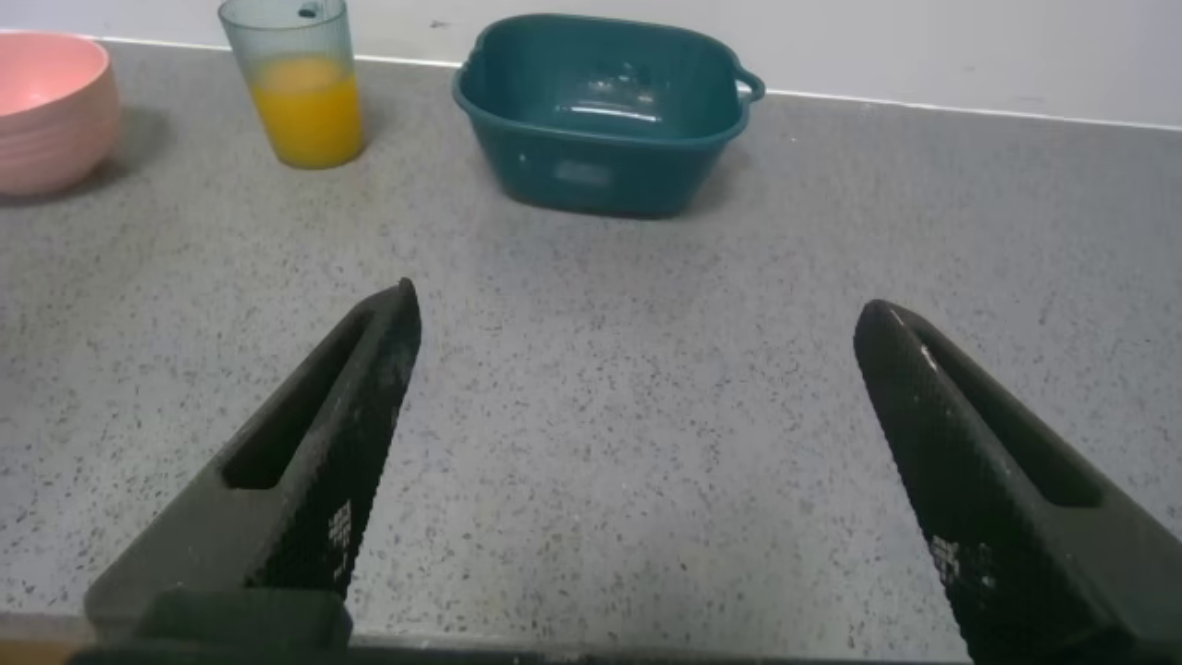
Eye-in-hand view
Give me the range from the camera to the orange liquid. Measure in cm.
42.7 centimeters
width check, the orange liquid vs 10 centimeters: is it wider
no
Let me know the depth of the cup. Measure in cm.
40.5 centimeters
